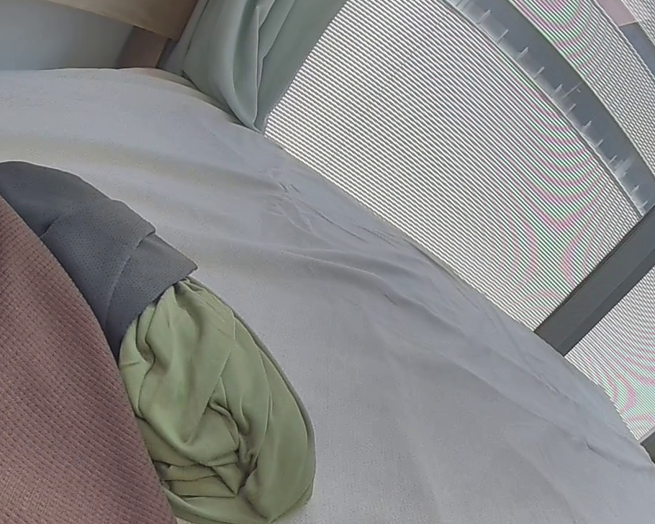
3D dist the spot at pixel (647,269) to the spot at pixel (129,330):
1.58 metres.
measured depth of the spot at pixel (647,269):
1.10 metres.
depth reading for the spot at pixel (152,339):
0.18 metres.
